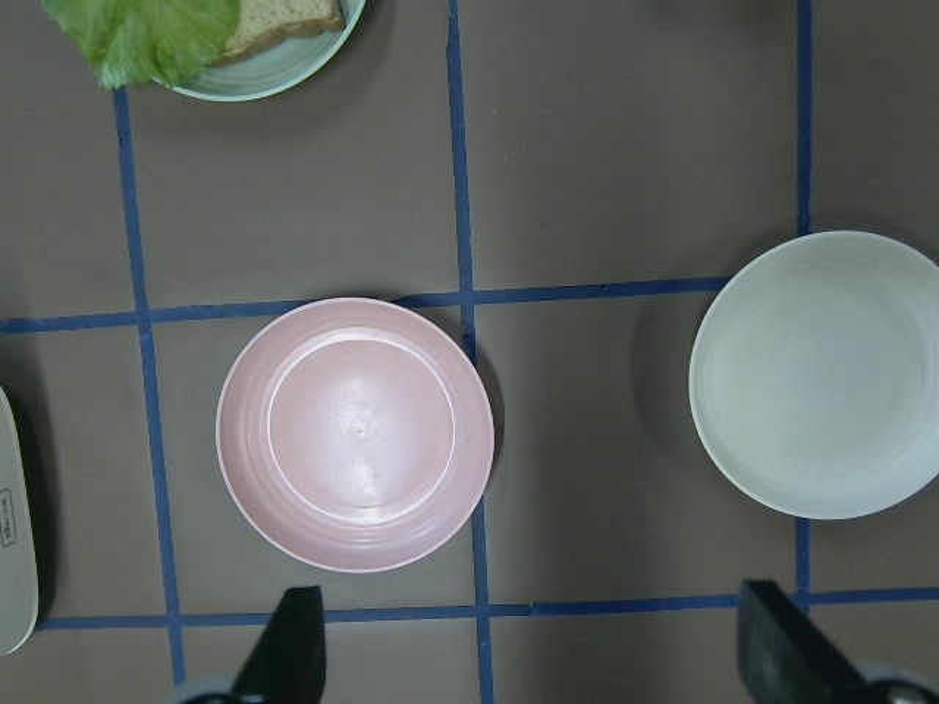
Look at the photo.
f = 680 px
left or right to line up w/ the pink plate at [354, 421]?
left
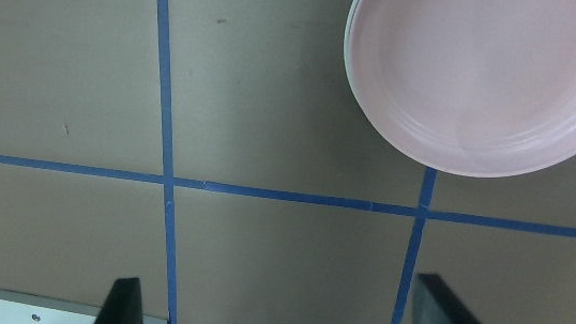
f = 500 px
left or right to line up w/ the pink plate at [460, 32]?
right
